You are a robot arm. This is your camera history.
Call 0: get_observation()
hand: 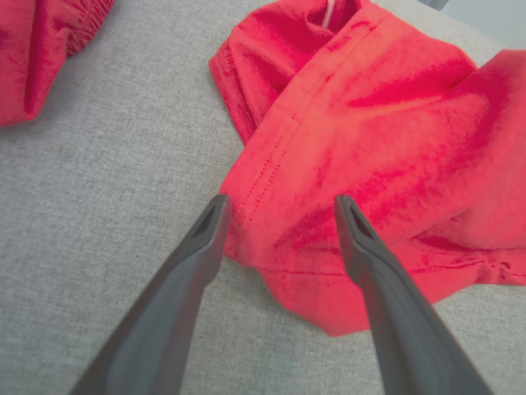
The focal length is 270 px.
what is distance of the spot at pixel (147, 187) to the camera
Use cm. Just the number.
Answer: 13.3
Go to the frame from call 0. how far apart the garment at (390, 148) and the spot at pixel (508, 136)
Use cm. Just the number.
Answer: 5.4
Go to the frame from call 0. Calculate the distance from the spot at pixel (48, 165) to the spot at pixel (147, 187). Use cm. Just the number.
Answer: 4.6
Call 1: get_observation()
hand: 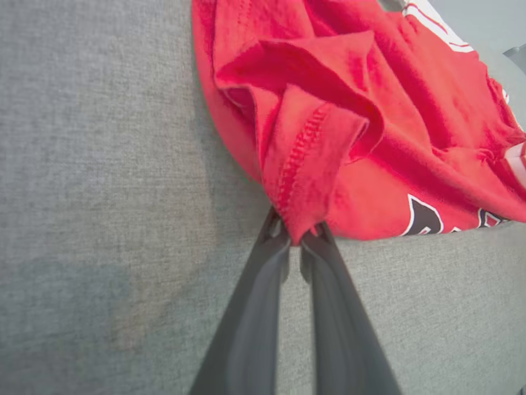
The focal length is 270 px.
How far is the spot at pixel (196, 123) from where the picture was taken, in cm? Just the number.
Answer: 12.2
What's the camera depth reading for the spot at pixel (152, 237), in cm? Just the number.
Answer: 10.9
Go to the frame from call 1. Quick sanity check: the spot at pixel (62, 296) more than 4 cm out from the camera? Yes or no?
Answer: Yes.
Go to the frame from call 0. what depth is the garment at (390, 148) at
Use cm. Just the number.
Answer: 13.5
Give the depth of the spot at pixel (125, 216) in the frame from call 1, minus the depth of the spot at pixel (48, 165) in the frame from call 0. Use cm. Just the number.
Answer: -2.1
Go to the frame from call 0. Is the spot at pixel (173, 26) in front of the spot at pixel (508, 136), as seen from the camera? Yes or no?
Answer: No.
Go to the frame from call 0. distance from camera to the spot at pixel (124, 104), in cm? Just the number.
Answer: 14.3
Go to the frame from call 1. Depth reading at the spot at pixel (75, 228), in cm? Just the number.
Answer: 9.9
